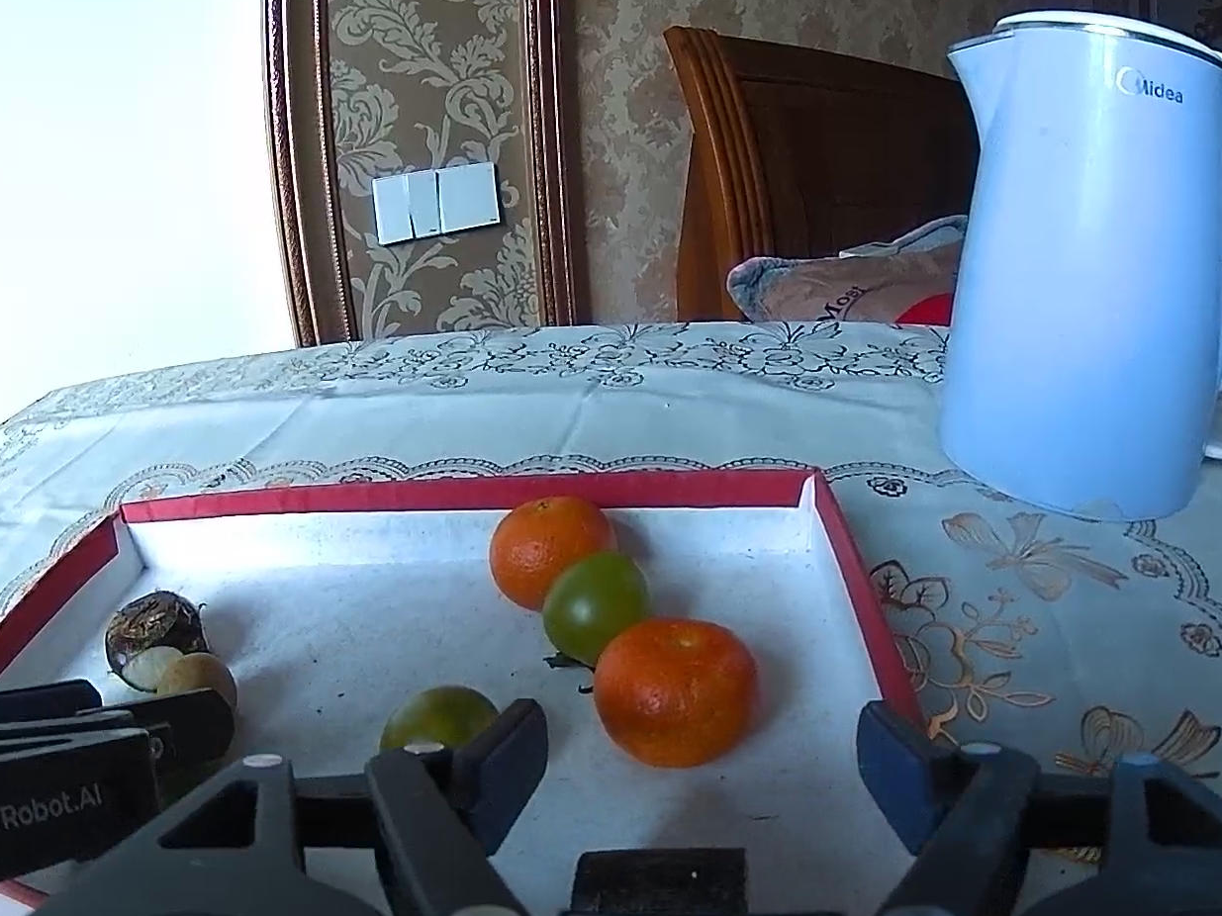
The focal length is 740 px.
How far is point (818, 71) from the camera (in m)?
1.18
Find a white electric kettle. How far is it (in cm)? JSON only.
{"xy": [1094, 346], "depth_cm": 28.6}
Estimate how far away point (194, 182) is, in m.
0.68
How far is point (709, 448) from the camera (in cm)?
37.1
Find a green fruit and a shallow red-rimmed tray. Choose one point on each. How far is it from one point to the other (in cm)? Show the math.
Green fruit: pixel (594, 600), depth ≈ 21.4 cm
Shallow red-rimmed tray: pixel (346, 596), depth ≈ 26.0 cm
Offset across the image ≈ 10.5 cm
Depth offset = 26.0 - 21.4 = 4.6 cm
Distance = √(offset across the image² + depth offset²) = √(10.5² + 4.6²) = 11.5 cm
